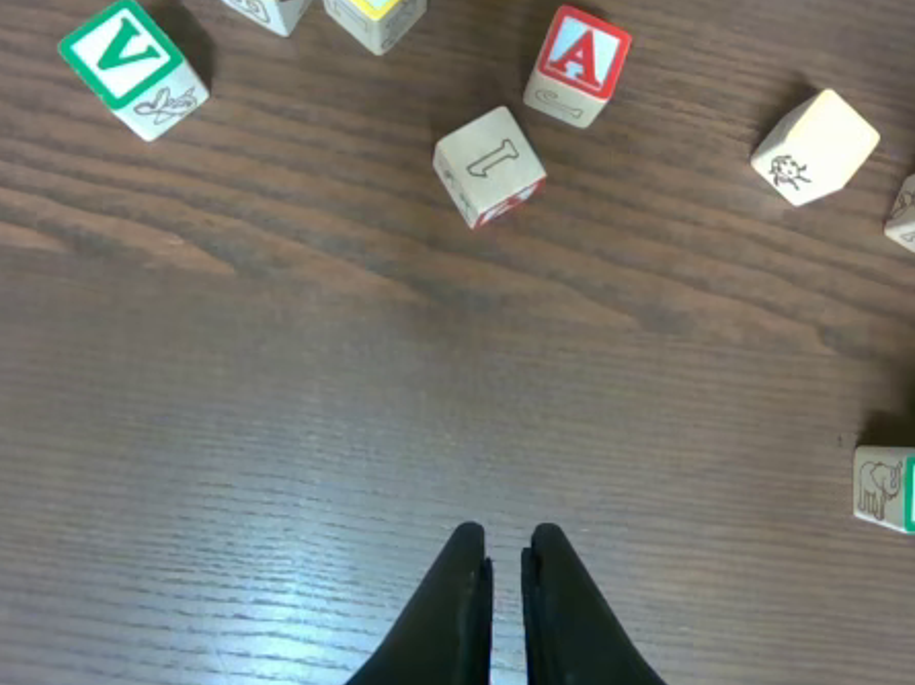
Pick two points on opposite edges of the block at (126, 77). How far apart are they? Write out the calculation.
Physical size: about 3.1 cm
Edges: (101, 100), (170, 39)
Size in pixels = sqrt((170 - 101)^2 + (100 - 39)^2) = 92 px
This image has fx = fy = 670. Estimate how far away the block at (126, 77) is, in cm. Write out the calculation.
Distance from the camera = focal length * physical size / size in pixels = 670 * 3.1 / 92 = 22.6 cm
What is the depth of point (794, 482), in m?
0.279
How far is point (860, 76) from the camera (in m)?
0.294
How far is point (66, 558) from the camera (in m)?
0.238
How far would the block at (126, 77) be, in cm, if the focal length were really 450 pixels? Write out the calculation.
Distance from the camera = focal length * physical size / size in pixels = 450 * 3.1 / 92 = 15.2 cm
